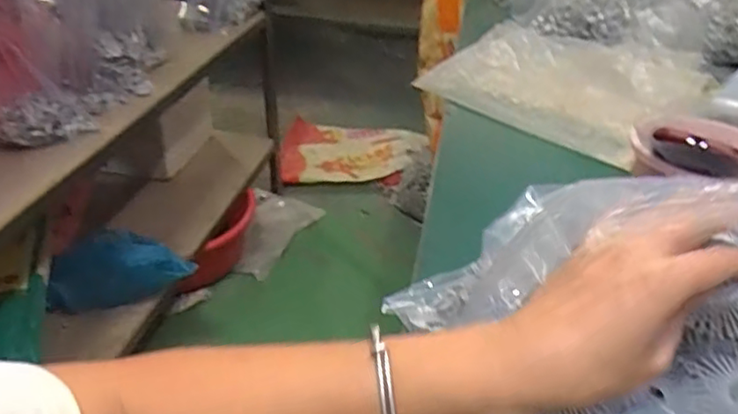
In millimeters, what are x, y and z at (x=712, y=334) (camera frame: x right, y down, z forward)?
(178, 66, 329)

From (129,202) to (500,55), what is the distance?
41.69 inches

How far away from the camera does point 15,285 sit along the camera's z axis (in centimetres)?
109.6

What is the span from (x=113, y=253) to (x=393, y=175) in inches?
35.35

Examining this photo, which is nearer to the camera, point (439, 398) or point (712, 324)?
point (439, 398)

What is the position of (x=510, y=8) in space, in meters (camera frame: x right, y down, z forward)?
(0.267, -0.374, 1.200)

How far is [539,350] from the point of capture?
283 millimetres

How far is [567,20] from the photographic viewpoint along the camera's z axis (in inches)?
42.97

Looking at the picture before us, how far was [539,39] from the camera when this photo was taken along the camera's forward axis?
1.017 m

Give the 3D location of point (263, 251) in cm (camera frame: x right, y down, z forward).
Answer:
(-26.7, 11.4, 162.4)

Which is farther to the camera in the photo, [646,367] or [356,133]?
[356,133]

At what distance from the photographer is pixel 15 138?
991 millimetres

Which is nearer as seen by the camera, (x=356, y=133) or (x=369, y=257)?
(x=369, y=257)

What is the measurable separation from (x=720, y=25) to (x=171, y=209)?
1.223 metres

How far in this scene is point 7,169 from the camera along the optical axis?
96.1cm

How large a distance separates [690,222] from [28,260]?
1085mm

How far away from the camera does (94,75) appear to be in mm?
1119

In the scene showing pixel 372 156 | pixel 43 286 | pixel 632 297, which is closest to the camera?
pixel 632 297

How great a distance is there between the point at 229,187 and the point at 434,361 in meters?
1.337

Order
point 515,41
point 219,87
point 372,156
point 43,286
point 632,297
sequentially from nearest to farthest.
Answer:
point 632,297
point 515,41
point 43,286
point 372,156
point 219,87

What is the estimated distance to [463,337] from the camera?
0.990ft

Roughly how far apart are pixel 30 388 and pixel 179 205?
134.9 cm

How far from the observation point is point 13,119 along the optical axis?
3.225 feet
